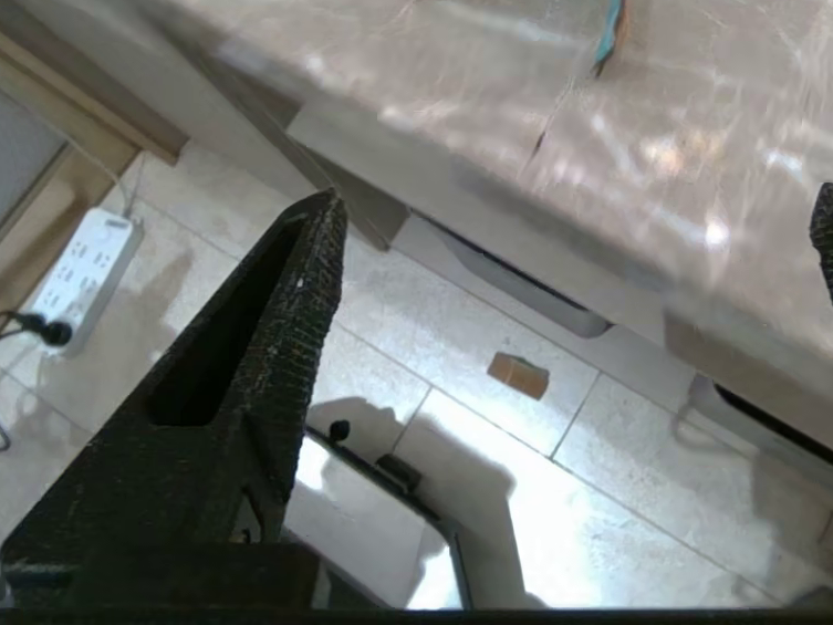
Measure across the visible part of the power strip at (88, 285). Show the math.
True span ≈ 10.3 cm
Edges: (53, 267), (109, 297)
Span in the image = sqrt((109 - 53)^2 + (297 - 267)^2) = 64 px
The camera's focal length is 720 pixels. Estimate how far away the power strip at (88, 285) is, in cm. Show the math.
Depth = focal length * true span / span in the image = 720 * 10.3 / 64 = 115.9 cm
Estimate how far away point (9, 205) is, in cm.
105.0
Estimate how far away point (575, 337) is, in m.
1.03
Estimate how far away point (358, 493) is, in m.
0.77
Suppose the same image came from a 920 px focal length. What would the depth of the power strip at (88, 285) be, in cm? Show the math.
Depth = focal length * true span / span in the image = 920 * 10.3 / 64 = 148.1 cm
